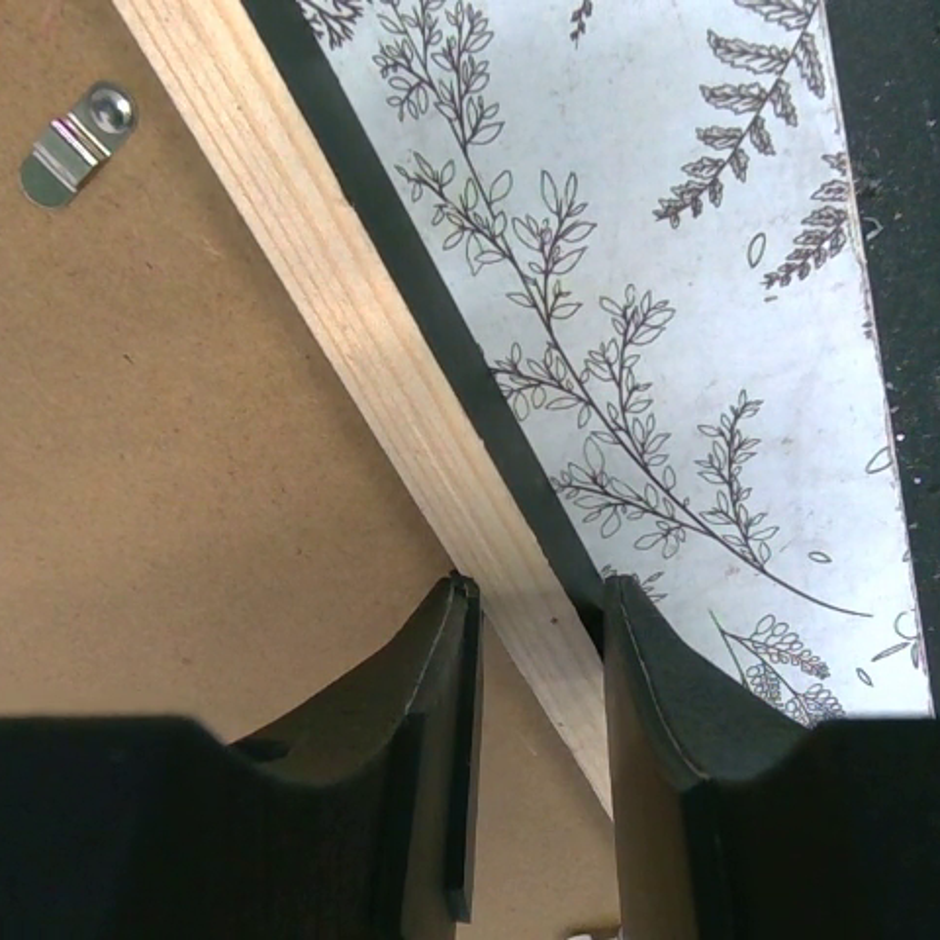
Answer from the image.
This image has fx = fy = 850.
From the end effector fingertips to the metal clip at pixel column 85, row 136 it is 99 mm.
